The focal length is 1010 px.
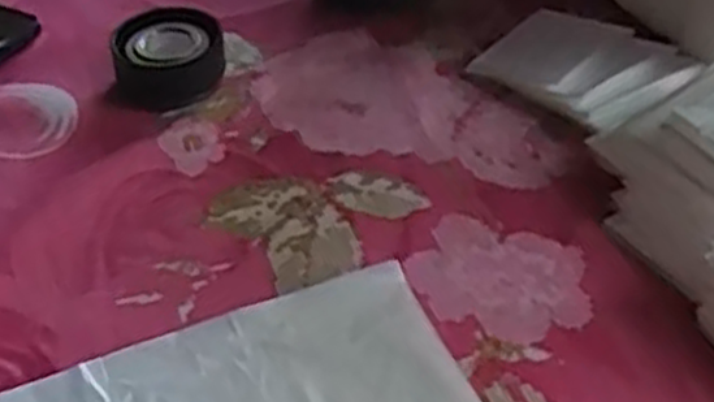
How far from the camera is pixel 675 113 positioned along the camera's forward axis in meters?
0.510

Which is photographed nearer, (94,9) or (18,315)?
(18,315)

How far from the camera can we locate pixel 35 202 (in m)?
0.526

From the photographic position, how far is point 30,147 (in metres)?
0.561

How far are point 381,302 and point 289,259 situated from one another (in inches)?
2.23

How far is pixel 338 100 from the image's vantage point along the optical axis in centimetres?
58.6

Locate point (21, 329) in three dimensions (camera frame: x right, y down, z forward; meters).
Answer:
(-0.160, 0.062, 0.467)

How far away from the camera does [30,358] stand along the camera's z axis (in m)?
0.458

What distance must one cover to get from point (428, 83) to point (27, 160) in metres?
0.237

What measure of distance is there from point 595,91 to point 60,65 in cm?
32.5

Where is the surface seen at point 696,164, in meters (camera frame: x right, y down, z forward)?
(0.158, -0.017, 0.501)

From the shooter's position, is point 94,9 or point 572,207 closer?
point 572,207

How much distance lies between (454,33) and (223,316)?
0.838ft

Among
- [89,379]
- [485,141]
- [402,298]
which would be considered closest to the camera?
[89,379]

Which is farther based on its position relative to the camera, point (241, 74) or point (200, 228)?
point (241, 74)

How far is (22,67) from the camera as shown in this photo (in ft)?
2.050

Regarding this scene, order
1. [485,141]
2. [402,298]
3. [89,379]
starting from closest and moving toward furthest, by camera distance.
[89,379], [402,298], [485,141]

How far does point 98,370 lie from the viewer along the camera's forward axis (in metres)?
0.444

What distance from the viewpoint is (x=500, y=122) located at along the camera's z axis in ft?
1.908

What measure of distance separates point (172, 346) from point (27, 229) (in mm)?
113

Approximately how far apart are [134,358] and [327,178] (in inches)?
5.98

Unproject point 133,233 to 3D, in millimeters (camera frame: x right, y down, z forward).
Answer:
(-114, 17, 508)

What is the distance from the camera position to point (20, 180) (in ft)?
1.777
